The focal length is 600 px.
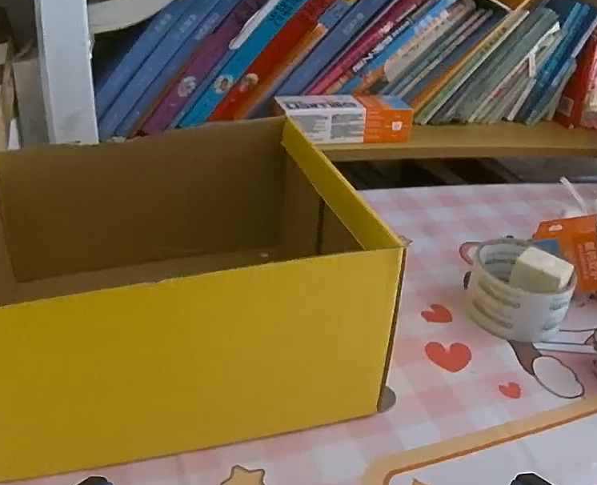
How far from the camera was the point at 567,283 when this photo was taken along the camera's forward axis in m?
0.422

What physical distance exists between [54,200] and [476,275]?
327 millimetres

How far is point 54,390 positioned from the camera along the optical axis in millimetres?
272

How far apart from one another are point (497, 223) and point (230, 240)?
0.902 ft

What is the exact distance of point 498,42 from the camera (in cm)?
68.8

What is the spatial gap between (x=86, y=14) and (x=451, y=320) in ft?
1.309

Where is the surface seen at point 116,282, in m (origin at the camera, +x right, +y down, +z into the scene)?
(-0.147, 0.029, 0.469)

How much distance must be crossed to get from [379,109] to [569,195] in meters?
0.256

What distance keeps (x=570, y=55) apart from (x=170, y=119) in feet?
1.716

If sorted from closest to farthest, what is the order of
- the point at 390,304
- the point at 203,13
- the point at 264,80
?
the point at 390,304, the point at 203,13, the point at 264,80

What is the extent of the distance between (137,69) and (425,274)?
35.9 cm

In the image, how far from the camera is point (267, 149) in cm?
47.1

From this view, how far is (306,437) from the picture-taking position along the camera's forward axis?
13.23 inches

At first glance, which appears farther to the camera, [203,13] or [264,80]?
[264,80]

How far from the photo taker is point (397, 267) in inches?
11.74

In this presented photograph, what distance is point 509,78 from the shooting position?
2.353 feet

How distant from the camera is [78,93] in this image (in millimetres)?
501

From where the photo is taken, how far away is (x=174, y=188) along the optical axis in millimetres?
464

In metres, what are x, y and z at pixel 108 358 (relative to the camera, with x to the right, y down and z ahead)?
(-0.091, 0.053, 0.272)

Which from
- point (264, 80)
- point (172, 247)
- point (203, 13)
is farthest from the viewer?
point (264, 80)

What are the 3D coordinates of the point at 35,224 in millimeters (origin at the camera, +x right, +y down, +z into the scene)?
(-206, -19, 440)

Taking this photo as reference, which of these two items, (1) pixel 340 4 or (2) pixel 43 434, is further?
(1) pixel 340 4

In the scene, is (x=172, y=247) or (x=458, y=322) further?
(x=172, y=247)
